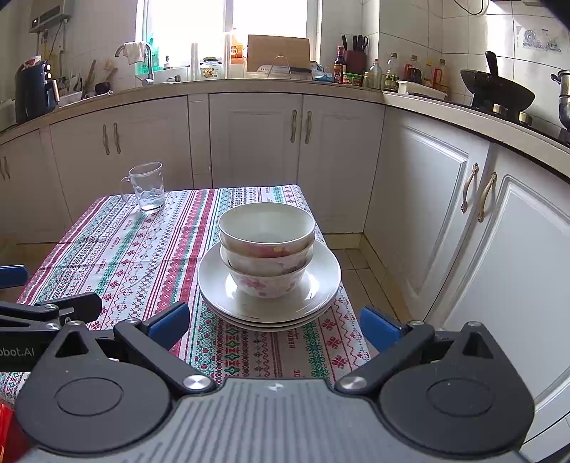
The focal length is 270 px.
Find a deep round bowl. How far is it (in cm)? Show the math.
Pixel: (250, 266)
Edge pixels: (229, 262), (310, 259)
Size in pixels = √((310 - 229)² + (262 - 259)²) = 81 px
True size ≈ 8.7 cm
Depth = focal length × true size / size in pixels = 270 × 8.7 / 81 = 29.0 cm
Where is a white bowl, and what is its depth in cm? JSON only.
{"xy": [266, 230], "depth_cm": 33.1}
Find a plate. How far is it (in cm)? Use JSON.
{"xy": [319, 283], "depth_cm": 33.0}
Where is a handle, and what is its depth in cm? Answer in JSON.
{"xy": [476, 166], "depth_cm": 52.6}
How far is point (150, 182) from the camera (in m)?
0.51
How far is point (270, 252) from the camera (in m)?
0.26
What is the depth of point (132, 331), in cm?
8.0
